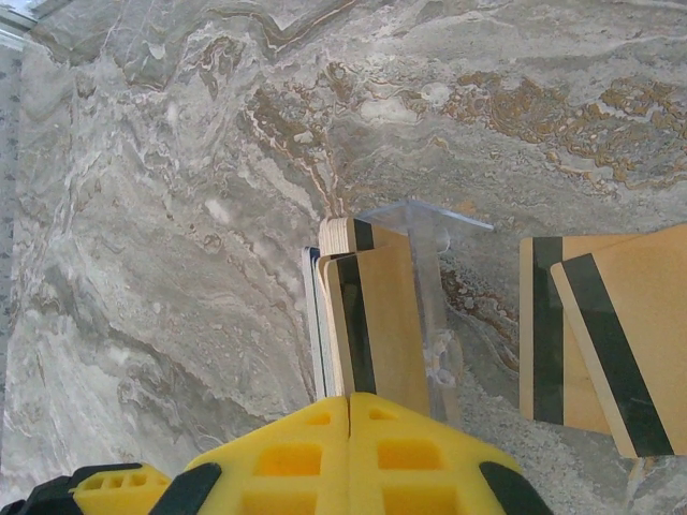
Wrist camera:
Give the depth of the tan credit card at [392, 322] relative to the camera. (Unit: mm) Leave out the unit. 122
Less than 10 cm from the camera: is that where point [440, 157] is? No.
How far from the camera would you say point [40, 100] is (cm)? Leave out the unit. 53.7
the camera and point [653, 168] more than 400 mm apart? No.
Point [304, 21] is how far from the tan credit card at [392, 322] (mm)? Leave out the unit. 245
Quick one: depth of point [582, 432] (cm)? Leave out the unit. 18.4
